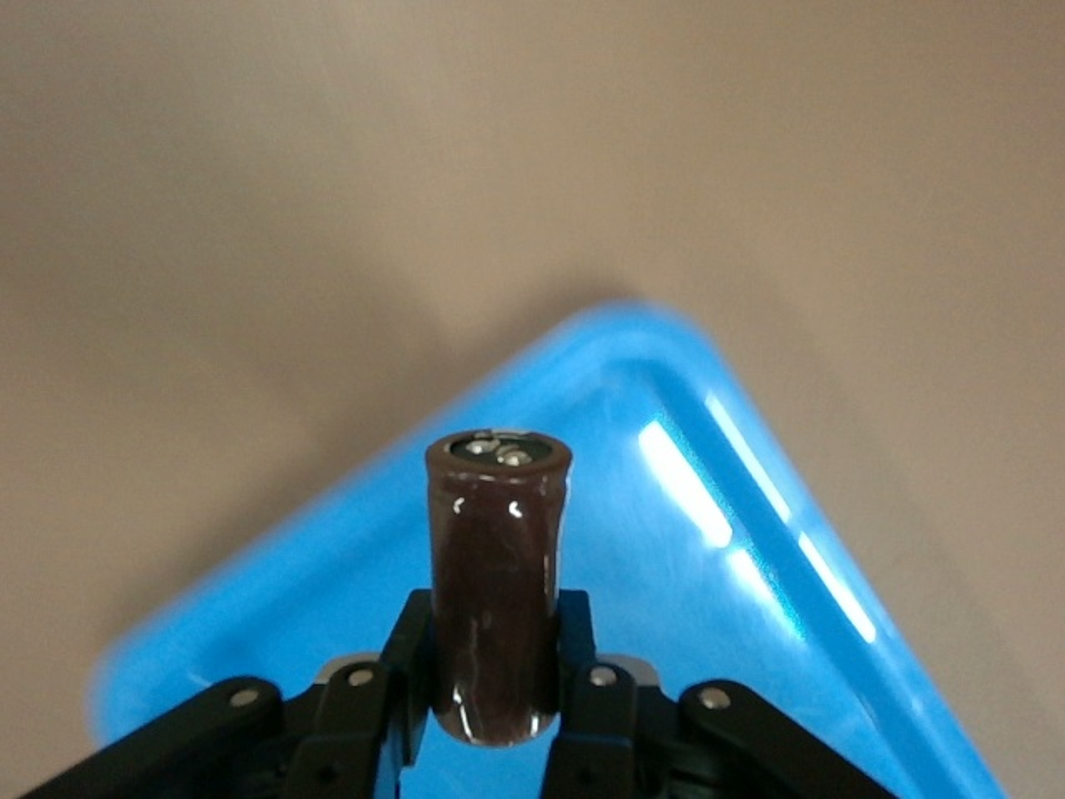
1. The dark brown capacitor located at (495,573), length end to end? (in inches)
2.6 inches
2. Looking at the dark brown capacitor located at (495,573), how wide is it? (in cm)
2.6 centimeters
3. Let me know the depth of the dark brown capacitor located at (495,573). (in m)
0.128 meters
